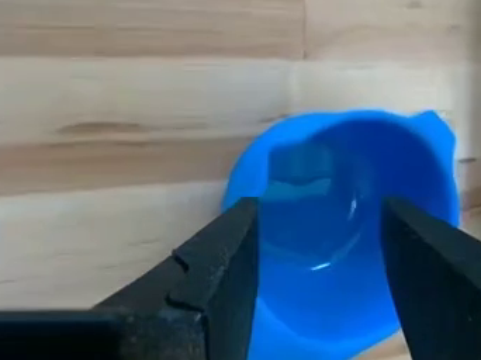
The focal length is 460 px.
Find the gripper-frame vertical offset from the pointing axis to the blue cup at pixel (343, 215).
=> Down 1.4 in
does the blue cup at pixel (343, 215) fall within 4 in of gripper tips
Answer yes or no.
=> Yes
